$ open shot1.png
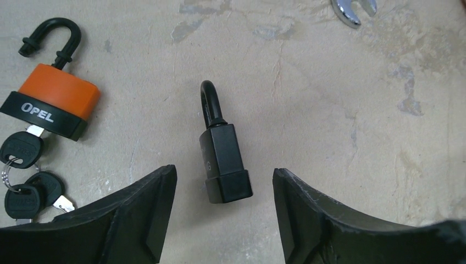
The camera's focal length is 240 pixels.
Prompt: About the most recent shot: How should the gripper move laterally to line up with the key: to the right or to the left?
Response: Left

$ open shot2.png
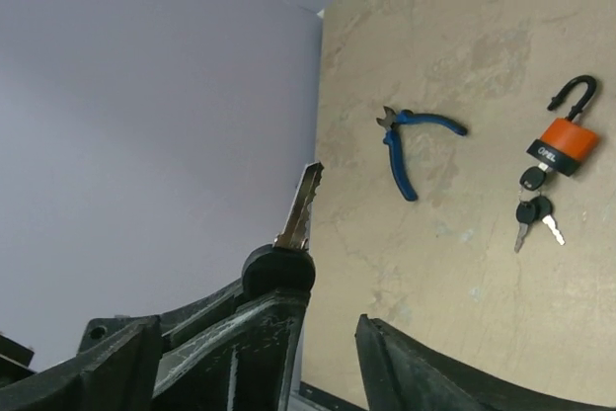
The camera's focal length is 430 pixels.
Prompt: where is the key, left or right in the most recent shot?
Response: Right

